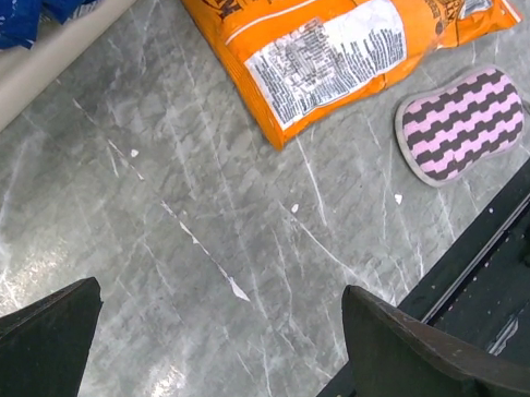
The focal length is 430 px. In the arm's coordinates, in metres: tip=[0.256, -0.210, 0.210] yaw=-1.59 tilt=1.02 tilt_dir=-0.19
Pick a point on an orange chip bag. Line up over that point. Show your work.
Orange chip bag: pixel (305, 45)
Where the gripper would land: (163, 290)
Gap right in the image ≈ 0.105 m
Gap up in the image ≈ 0.204 m
Image right, in the arm's axes = (cos(yaw), sin(yaw)) = (cos(-1.59), sin(-1.59)) = (-0.019, -1.000)
Image up, in the arm's axes = (-sin(yaw), cos(yaw)) = (1.000, -0.019)
Move = gap right × image right + gap up × image up = 0.105 × (-0.019, -1.000) + 0.204 × (1.000, -0.019) = (0.202, -0.109) m
Target = tip + move = (0.256, -0.210) + (0.202, -0.109) = (0.458, -0.319) m
Length of the move = √(0.202² + (-0.109)²) = 0.230 m
Lined up already (within 0.02 m)? 0.230 ≥ 0.02, so no
